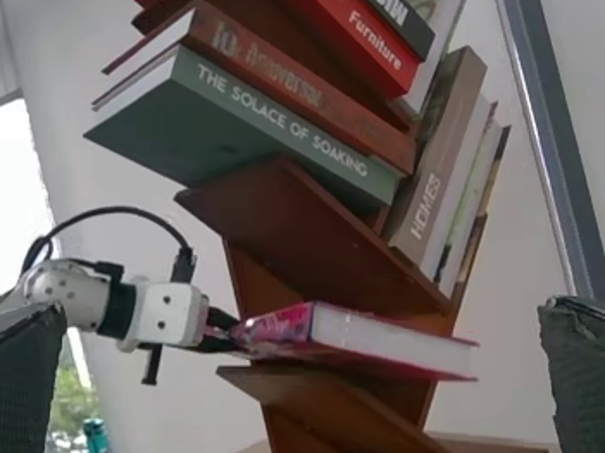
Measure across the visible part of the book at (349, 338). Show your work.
Real size ≈ 18.5 cm
Endpoints: (241, 323), (472, 355)
Size in the image = sqrt((472 - 241)^2 + (355 - 323)^2) = 233 px
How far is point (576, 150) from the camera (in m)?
0.83
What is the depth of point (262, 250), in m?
0.64
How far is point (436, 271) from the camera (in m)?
0.58
